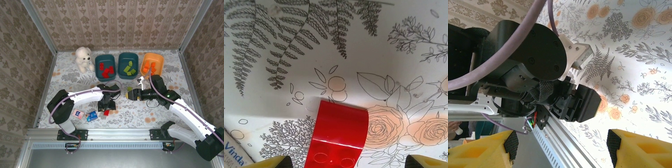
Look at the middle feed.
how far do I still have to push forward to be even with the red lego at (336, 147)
12 millimeters
